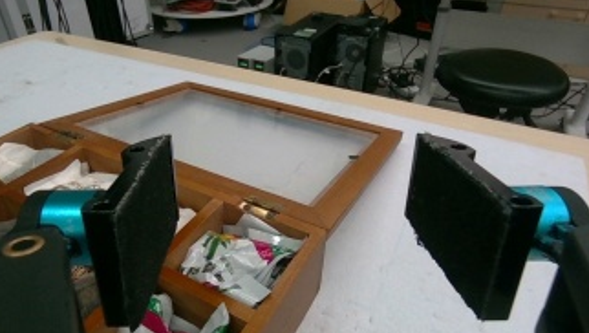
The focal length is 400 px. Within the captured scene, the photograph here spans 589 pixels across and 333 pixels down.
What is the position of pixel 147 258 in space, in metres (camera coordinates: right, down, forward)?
(-0.034, 0.021, 0.087)

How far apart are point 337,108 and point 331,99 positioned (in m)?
0.043

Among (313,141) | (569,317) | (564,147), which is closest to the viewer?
(569,317)

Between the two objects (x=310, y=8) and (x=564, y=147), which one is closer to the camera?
(x=564, y=147)

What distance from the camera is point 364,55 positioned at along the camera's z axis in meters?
1.711

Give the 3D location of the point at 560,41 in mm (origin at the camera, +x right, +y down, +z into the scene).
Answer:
(970, -457, 1559)

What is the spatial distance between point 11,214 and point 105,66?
37.2 centimetres

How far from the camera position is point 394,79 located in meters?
2.058

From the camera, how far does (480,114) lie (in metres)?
1.086

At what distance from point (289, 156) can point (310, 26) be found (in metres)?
1.477

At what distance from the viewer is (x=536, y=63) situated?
111.7cm

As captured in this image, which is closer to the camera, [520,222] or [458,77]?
[520,222]

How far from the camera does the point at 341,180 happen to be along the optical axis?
27.6 centimetres

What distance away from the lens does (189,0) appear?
2813 millimetres

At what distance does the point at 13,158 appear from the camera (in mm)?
282

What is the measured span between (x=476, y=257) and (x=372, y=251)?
192 millimetres

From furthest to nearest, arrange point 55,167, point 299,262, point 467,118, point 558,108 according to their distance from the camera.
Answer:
point 558,108
point 467,118
point 55,167
point 299,262

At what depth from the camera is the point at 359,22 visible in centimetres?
176.0

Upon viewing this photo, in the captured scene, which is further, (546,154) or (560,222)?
(546,154)

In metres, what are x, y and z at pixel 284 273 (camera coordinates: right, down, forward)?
(-0.005, 0.051, 0.189)

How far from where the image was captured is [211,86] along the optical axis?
45.8 centimetres

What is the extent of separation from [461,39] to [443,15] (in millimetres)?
139

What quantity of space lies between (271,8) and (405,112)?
2.901m
